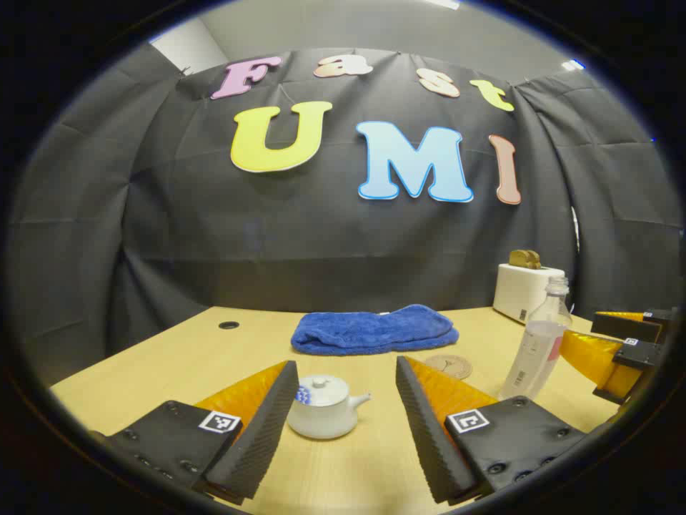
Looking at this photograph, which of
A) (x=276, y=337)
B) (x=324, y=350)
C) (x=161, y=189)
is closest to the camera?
(x=324, y=350)

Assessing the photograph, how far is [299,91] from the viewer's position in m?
0.660

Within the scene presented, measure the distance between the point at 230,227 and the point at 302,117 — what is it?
19.51 inches

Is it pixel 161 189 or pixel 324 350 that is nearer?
pixel 324 350

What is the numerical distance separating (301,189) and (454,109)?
0.724 metres

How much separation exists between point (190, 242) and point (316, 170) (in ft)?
1.639

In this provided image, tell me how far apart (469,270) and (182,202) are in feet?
3.338

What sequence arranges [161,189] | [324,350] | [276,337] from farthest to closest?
[161,189] → [276,337] → [324,350]

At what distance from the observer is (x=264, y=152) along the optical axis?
650 mm

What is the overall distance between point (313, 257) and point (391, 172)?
0.394m

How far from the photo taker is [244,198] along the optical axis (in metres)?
0.661

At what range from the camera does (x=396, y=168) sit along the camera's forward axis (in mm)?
670

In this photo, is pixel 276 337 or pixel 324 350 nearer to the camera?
pixel 324 350

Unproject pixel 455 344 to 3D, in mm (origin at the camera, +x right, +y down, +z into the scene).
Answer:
(251, 219, 432)

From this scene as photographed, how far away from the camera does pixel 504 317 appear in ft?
1.774

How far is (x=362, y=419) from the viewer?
0.226 metres

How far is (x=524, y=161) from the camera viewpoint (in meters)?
0.649

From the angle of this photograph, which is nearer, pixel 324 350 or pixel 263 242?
pixel 324 350

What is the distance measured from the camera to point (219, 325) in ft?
1.781

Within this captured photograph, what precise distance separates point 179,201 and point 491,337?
1.049m

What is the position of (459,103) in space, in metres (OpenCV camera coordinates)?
(0.480, -0.738, 0.655)

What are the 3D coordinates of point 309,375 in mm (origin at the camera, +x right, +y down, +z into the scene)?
(-61, 234, 350)

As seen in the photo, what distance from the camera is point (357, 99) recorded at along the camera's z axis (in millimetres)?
666
